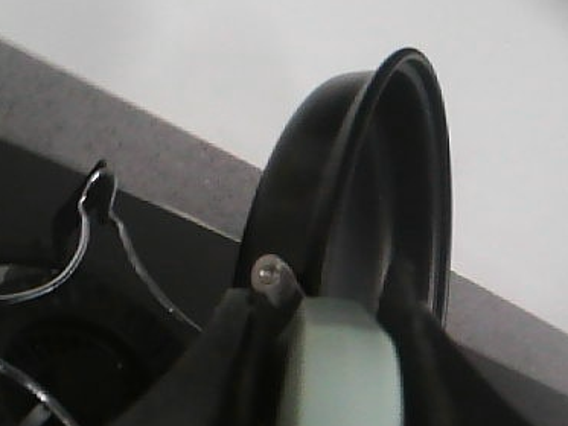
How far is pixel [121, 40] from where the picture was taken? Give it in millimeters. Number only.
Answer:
488
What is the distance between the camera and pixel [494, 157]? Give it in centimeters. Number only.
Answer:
58.8
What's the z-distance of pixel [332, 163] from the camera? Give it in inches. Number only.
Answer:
6.2
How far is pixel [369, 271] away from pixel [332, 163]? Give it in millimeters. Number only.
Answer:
104
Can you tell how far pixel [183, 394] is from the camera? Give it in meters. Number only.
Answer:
0.087
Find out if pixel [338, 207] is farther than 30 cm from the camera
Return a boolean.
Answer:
false
